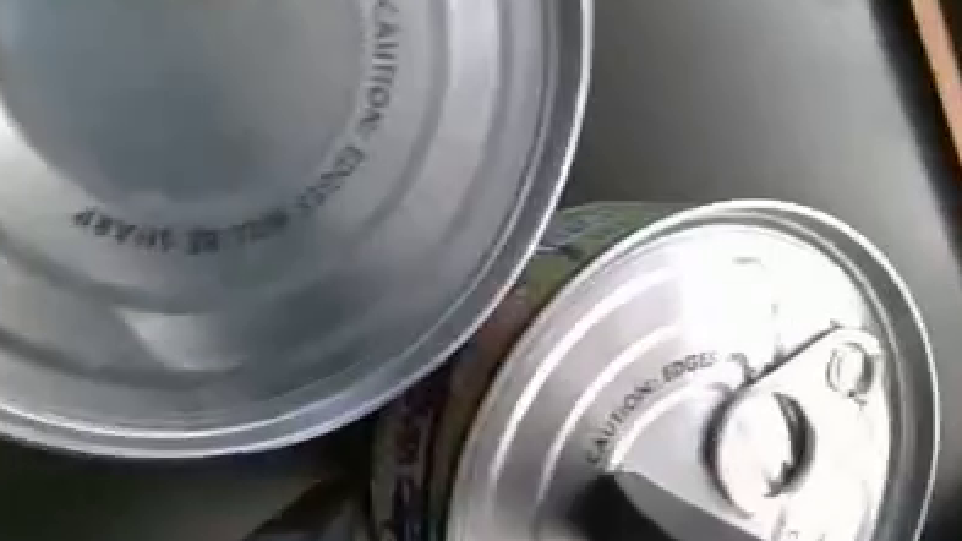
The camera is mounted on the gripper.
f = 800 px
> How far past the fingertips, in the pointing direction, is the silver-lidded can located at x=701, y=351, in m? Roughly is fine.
0.01 meters
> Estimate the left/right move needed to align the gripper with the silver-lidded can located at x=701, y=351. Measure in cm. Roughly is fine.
right: 3 centimeters
